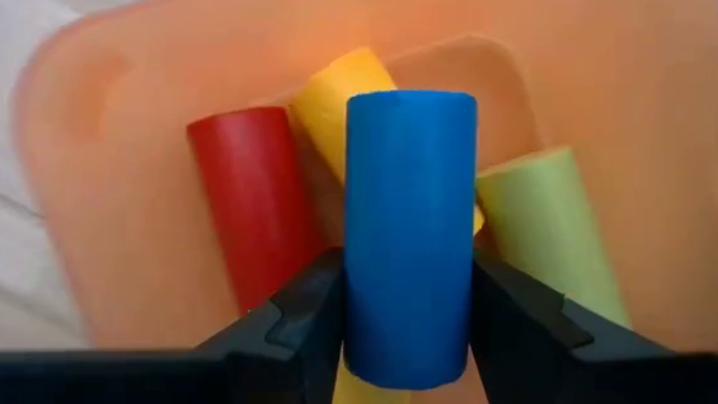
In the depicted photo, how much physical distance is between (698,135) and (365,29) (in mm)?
117

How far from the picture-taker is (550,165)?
10.2 centimetres

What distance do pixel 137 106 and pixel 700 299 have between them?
20.7cm

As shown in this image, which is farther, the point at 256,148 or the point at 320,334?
the point at 256,148

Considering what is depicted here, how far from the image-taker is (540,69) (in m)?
0.135

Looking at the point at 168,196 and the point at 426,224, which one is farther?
the point at 168,196

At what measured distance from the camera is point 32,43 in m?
0.144

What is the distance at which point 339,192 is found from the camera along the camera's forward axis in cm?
13.9

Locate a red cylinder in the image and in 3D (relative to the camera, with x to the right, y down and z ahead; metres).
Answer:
[253,206], at (-0.029, 0.001, 0.116)

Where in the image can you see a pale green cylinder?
(548, 236)

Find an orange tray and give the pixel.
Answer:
(117, 106)

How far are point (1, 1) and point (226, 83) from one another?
84 mm

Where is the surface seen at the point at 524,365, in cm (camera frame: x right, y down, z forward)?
(3.0, 2.9, 7.4)

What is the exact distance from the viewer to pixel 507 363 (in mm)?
79

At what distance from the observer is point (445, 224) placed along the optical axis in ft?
0.260

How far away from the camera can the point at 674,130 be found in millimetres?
134

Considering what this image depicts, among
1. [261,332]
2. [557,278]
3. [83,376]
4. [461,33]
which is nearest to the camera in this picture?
[83,376]

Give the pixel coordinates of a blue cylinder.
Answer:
(408, 233)

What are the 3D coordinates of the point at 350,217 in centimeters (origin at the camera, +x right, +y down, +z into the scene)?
(-0.2, 0.3, 8.6)

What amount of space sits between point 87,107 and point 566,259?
161 millimetres

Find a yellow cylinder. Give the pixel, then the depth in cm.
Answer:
(333, 92), 11.3 cm

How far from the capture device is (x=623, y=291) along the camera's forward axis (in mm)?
141
